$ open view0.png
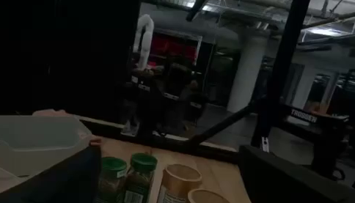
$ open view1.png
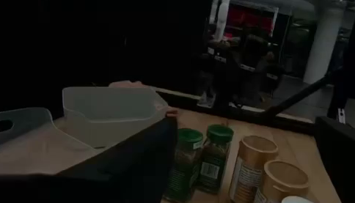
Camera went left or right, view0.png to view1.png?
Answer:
left
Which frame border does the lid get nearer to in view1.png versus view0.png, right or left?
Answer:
right
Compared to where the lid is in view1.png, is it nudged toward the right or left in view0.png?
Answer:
left
